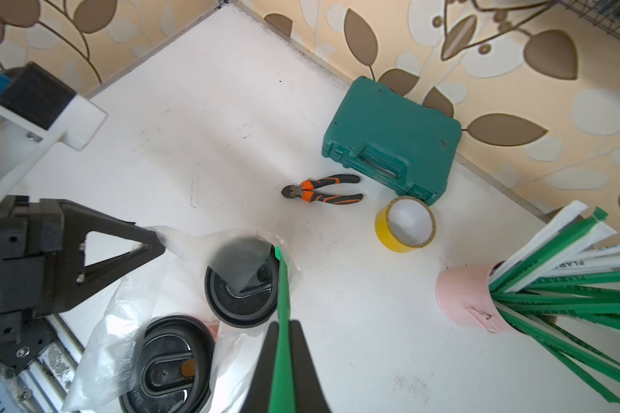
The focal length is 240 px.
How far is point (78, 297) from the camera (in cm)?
18.0
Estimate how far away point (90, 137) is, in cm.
16.7
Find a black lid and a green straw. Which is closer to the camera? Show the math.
Black lid: at (152, 400), depth ≈ 21.6 cm
Green straw: at (282, 397), depth ≈ 6.1 cm
Comparison: 6.1 < 21.6
Closer: green straw
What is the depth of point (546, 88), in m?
0.382
